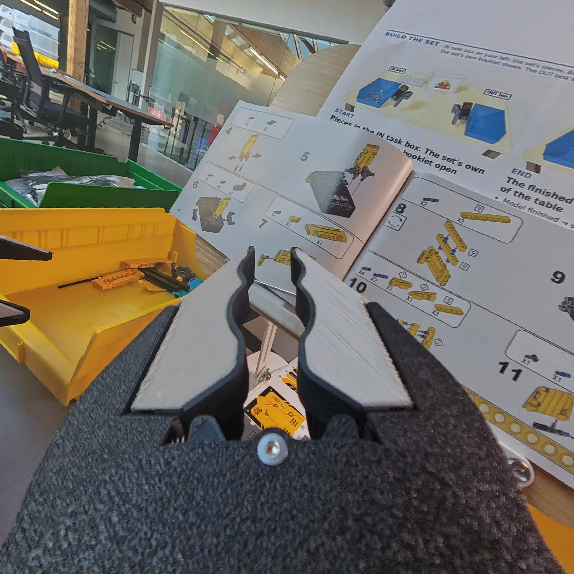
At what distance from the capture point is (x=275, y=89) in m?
4.013

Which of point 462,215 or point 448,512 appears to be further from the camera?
point 462,215

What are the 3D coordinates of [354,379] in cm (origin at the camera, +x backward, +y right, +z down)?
(-7.1, 1.7, 2.4)

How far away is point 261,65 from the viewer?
4.065 metres

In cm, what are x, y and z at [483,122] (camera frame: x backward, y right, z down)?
(-18.7, 13.5, -11.5)

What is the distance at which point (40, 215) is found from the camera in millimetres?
295

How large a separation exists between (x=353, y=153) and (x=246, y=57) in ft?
17.688

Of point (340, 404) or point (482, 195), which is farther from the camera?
point (482, 195)

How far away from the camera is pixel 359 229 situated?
18.3 cm

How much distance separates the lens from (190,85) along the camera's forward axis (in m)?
4.696

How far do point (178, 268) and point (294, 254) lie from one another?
1.250 feet

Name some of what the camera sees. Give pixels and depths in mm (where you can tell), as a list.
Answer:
- open instruction booklet [301, 179]: 196 mm
- green bin [70, 179]

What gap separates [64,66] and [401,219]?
20.685 ft

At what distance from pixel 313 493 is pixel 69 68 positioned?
20.175ft

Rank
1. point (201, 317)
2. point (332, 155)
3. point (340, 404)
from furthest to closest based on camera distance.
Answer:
1. point (332, 155)
2. point (201, 317)
3. point (340, 404)

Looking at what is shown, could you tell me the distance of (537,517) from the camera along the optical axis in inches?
10.96

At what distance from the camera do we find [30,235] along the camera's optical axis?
0.963 feet

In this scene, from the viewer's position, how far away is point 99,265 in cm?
38.6
